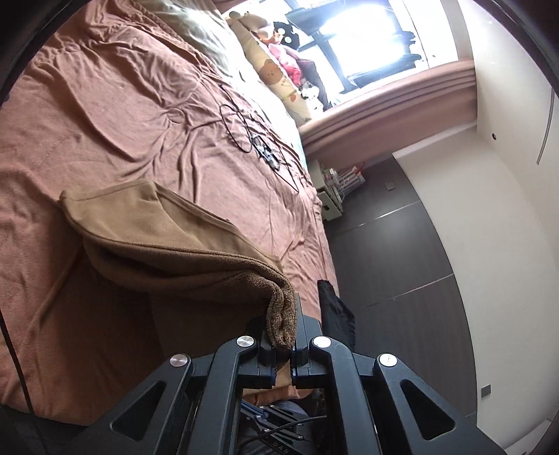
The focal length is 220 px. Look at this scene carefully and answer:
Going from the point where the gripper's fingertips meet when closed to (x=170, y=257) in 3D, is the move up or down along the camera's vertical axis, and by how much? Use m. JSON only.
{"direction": "up", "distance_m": 0.027}

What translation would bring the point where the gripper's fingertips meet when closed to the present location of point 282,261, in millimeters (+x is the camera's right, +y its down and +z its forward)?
(6, 18, 480)

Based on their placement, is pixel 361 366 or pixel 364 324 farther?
pixel 364 324

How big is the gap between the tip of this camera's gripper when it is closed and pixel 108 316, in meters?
0.202

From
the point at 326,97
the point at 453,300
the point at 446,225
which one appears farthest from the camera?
the point at 326,97

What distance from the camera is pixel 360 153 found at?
1755 millimetres

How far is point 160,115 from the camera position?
0.377 m

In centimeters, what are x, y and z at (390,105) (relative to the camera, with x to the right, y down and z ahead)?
(87.2, -108.7, 129.6)

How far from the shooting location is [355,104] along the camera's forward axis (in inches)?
52.08

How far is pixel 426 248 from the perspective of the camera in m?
1.413

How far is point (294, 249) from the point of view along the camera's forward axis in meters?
0.701

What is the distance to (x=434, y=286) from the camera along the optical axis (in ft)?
4.195

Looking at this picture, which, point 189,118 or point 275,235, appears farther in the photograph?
point 275,235

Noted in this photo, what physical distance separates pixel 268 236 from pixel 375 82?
194.2 centimetres

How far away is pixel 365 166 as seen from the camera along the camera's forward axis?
195.9 centimetres

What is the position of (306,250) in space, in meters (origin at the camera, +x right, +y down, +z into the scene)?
(0.092, 0.028, 0.782)

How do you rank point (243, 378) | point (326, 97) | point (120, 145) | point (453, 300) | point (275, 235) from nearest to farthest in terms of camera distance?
1. point (243, 378)
2. point (120, 145)
3. point (275, 235)
4. point (453, 300)
5. point (326, 97)

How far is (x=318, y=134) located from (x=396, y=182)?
0.851 meters

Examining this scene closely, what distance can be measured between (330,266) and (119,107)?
950 mm

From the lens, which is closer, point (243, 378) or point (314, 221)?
point (243, 378)

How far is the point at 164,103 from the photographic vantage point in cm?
39.0

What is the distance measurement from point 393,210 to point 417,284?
26.36 inches

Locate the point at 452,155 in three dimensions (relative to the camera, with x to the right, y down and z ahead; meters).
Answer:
(1.689, -0.860, 1.487)

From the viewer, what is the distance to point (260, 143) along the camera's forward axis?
75.2cm

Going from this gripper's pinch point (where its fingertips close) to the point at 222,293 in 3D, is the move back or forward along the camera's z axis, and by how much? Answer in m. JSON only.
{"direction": "back", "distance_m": 0.024}

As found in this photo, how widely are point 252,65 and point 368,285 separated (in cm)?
185.6

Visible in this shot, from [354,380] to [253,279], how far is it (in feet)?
0.206
